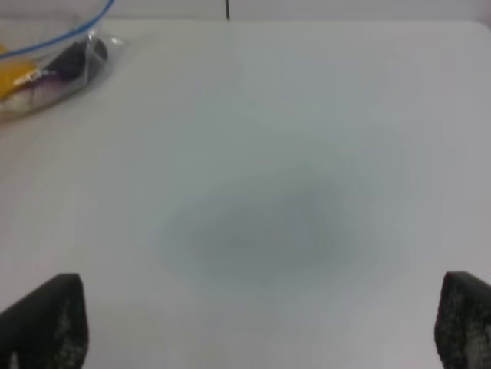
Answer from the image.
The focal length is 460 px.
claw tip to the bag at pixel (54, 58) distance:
44.2 cm
